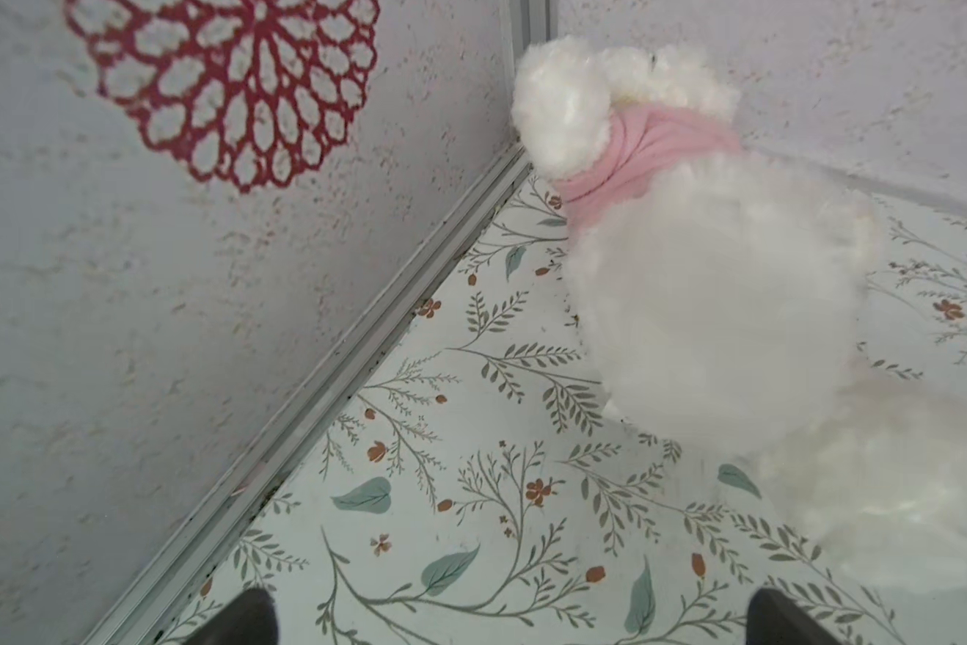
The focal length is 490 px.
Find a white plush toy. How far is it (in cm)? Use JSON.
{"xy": [724, 249], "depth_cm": 11.0}
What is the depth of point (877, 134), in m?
0.367
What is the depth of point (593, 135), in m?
0.232
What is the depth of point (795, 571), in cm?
23.3
